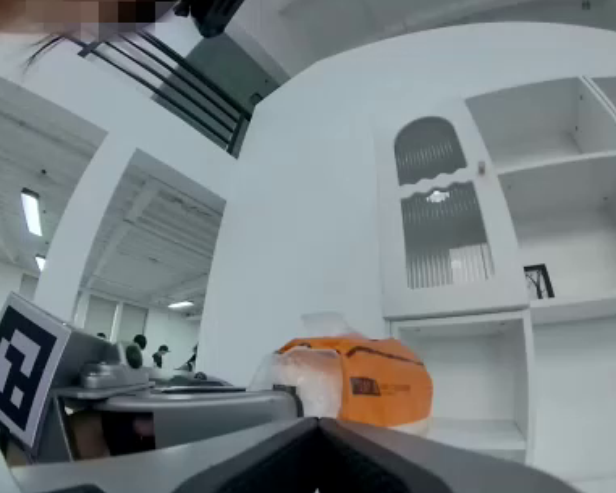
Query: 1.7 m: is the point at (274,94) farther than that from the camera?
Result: yes
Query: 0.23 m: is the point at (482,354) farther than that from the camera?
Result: yes
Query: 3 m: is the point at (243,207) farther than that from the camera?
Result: no
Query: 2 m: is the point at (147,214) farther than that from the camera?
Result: yes
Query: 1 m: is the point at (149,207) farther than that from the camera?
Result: yes
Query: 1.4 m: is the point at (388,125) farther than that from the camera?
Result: no
